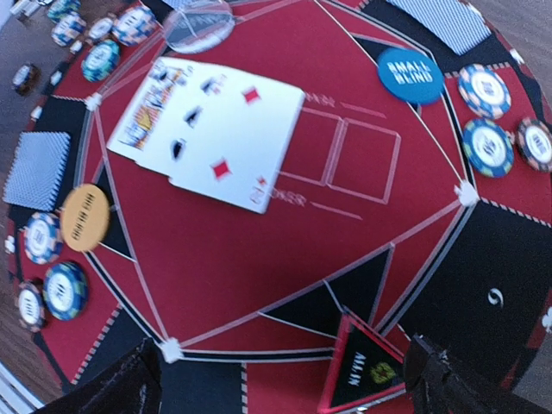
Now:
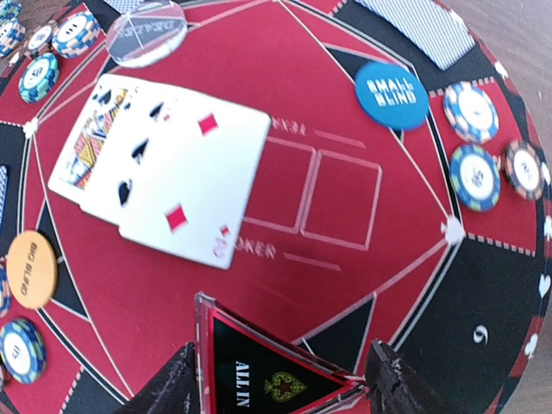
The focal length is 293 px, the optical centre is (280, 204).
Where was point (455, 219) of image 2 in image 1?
[469, 183]
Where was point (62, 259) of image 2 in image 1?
[114, 207]
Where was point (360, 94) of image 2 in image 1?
[382, 74]
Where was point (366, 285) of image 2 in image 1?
[384, 235]
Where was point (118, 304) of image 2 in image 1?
[162, 245]
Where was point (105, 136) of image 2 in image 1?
[161, 106]
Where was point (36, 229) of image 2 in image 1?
[93, 183]
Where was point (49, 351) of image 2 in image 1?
[91, 290]
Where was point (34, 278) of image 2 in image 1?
[86, 224]
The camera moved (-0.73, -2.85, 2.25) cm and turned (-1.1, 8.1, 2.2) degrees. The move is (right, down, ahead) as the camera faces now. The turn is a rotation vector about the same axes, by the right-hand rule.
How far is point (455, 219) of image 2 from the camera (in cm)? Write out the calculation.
In image 1: (469, 183)
Lens distortion: too large to triangulate
Depth ≈ 14.8 cm
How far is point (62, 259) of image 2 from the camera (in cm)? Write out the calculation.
In image 1: (114, 207)
Lens distortion: too large to triangulate
Depth ≈ 13.8 cm
